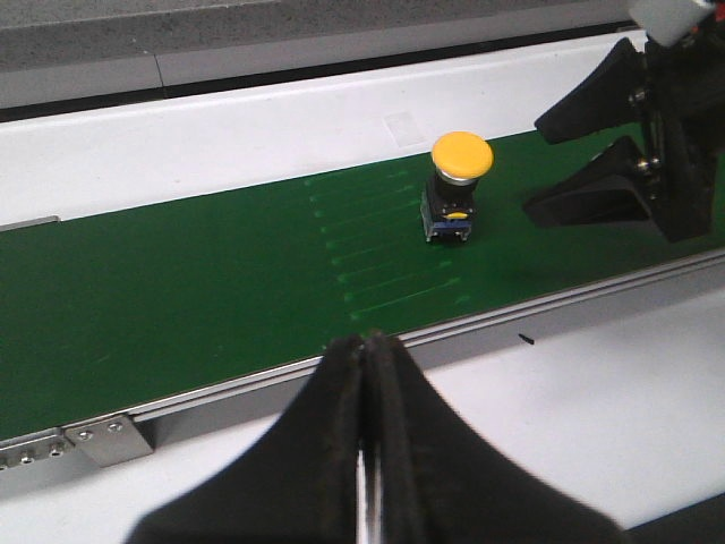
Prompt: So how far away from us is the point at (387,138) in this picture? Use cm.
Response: 55.7

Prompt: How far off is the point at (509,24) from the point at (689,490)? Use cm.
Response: 49.2

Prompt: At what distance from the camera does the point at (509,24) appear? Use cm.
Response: 63.4

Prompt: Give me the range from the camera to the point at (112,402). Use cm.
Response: 31.4

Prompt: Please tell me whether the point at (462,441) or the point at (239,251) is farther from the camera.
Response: point at (239,251)

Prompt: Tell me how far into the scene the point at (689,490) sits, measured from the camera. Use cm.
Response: 37.2

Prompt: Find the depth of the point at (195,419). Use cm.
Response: 38.2

